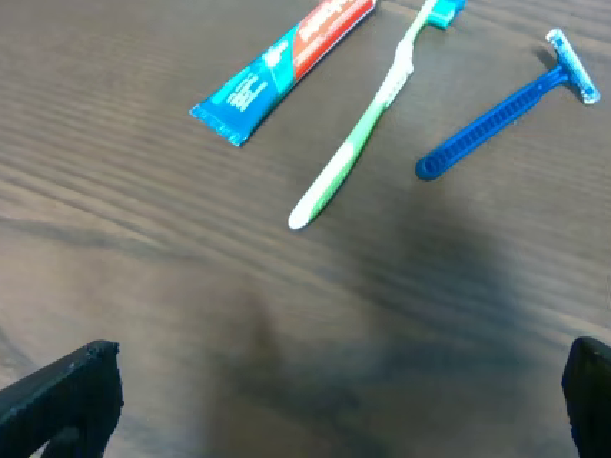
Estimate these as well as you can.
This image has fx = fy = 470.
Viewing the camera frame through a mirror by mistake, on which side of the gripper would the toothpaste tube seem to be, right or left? right
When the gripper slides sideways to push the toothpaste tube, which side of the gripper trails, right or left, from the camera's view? right
